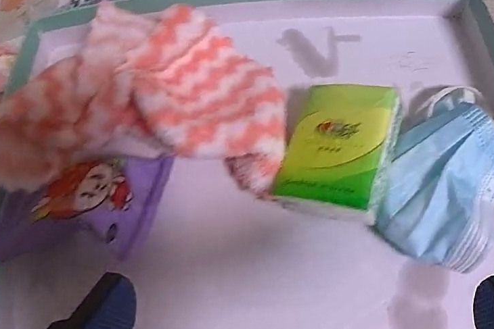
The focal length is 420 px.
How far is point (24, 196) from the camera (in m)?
0.183
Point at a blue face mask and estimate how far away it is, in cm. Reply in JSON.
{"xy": [449, 175], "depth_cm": 19.1}
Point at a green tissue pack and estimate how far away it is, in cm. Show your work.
Position in the image: (333, 171)
Edges: (291, 137), (390, 159)
Size in pixels = sqrt((390 - 291)**2 + (159 - 137)**2) = 101 px
True size ~ 4.8 cm
Depth = focal length * true size / size in pixels = 420 * 4.8 / 101 = 20.0 cm
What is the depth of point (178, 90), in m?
0.193
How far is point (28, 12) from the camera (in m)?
0.265
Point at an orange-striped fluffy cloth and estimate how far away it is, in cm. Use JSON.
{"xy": [167, 84], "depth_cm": 19.0}
